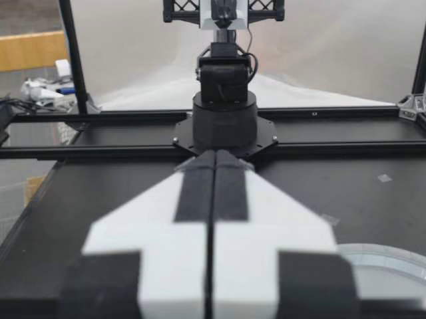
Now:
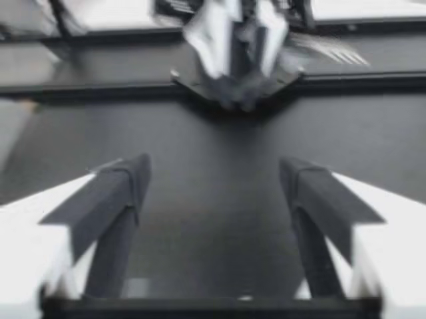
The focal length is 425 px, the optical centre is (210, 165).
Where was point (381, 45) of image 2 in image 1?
[337, 126]
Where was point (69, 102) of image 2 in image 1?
[86, 160]
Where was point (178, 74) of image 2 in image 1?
[177, 139]
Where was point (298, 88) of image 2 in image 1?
[274, 153]
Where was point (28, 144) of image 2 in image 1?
[52, 189]
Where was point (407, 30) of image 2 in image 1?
[357, 116]
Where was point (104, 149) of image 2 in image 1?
[116, 192]
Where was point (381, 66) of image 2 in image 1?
[338, 139]
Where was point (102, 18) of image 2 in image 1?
[113, 102]
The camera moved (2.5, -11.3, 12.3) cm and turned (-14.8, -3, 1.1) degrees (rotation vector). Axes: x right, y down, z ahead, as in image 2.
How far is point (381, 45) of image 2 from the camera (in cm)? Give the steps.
In image 1: (337, 126)
Lens distortion: small
Corrected for the turn = (337, 126) rotated by (14.8, 3, -1.1) degrees = (368, 5)
Disparity in y = 5 - 45 = -40 px
Pixels from centre = 5 - 165 = -160 px
Depth = (focal length · move down - pixels from centre · move ahead) / disparity = (425 · (-11.3) - (-160) · 12.3) / (-40) = (-4802.5 - (-1968)) / (-40) = -2834.5 / (-40) = 70.9 cm
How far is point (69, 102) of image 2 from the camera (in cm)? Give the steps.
In image 1: (86, 160)
Lens distortion: small
Corrected for the turn = (86, 160) rotated by (14.8, 3, -1.1) degrees = (105, 50)
Disparity in y = 50 - 102 = -52 px
Pixels from centre = 50 - 165 = -115 px
Depth = (focal length · move down - pixels from centre · move ahead) / disparity = (425 · (-11.3) - (-115) · 12.3) / (-52) = (-4802.5 - (-1414.5)) / (-52) = -3388 / (-52) = 65.2 cm
